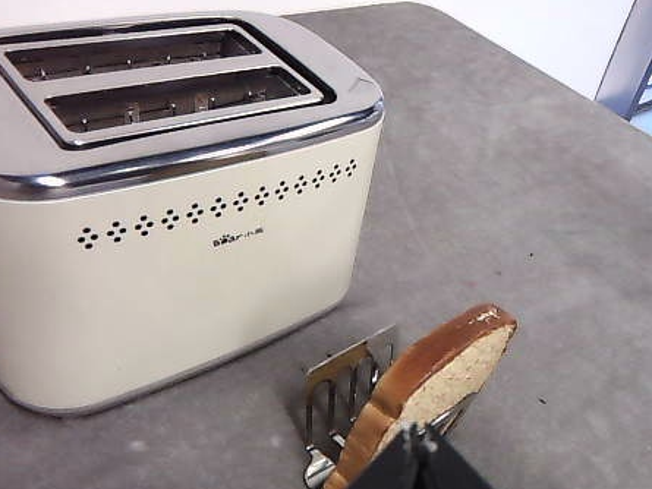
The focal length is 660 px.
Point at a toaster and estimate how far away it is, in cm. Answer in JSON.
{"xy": [158, 176], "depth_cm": 32.0}
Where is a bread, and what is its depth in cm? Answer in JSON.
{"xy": [447, 366], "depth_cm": 32.5}
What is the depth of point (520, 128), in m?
0.843
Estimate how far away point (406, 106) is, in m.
0.817
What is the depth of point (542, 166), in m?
0.785
